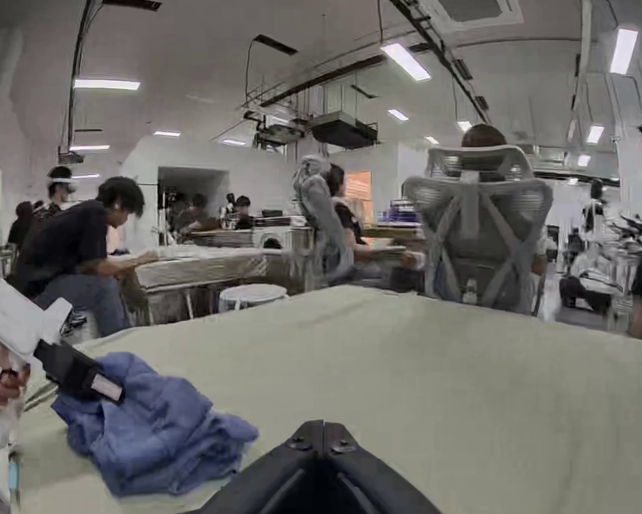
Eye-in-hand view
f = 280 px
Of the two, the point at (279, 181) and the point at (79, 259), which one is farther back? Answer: The point at (279, 181).
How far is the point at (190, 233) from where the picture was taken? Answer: 3.42 metres.
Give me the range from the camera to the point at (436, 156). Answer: 0.86 metres.
